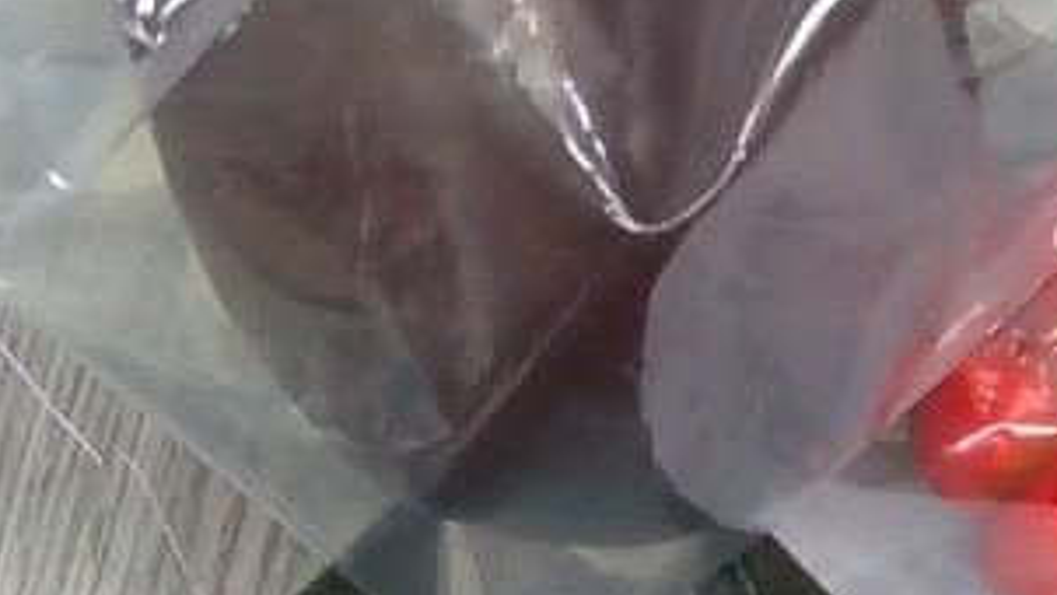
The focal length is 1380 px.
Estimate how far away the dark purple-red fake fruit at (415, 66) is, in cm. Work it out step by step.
Real size ≈ 4.8 cm
Edges: (135, 39), (692, 93)
Size in pixels = √((692 - 135)² + (93 - 39)²) = 560 px
Distance = focal length × real size / size in pixels = 1380 × 4.8 / 560 = 11.8 cm
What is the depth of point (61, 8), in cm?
15.5
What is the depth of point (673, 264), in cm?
11.7
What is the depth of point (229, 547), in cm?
18.1
